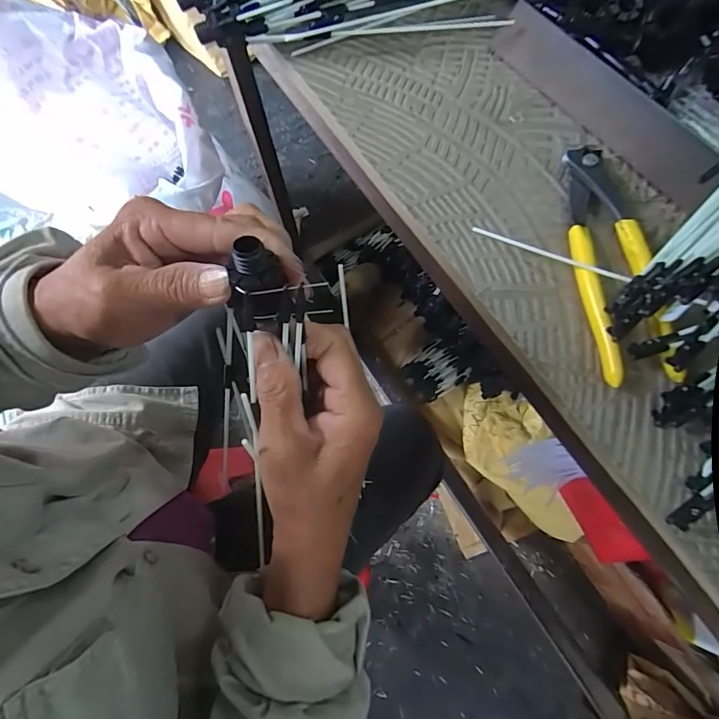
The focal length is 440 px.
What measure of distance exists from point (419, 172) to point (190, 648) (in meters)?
0.37

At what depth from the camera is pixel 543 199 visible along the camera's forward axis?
0.30 metres

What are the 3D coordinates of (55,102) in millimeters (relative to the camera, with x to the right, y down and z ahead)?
(-535, -452, 771)

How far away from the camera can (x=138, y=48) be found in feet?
2.13

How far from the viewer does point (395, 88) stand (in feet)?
1.09

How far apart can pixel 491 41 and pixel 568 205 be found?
0.15 m

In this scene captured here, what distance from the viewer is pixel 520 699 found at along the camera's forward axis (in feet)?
3.01

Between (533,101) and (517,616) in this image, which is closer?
(533,101)

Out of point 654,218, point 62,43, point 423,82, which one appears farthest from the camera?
point 62,43

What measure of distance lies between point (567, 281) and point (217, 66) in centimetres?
158.1

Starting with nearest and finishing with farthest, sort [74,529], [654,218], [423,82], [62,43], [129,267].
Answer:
[129,267]
[74,529]
[654,218]
[423,82]
[62,43]

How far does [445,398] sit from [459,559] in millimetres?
361

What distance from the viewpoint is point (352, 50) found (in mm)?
346

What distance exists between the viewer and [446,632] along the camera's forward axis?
36.85 inches

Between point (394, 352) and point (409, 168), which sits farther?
point (394, 352)

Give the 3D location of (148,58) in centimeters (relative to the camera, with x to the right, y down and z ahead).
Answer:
(-30.4, -43.5, 63.4)

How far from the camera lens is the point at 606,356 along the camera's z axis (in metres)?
0.26

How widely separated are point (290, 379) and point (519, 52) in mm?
315

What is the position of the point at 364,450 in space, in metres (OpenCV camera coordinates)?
(0.002, 0.042, 0.204)

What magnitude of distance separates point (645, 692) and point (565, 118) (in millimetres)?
921

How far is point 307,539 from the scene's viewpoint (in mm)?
210

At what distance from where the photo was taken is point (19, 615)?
7.30 inches

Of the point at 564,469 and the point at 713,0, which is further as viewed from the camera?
the point at 564,469
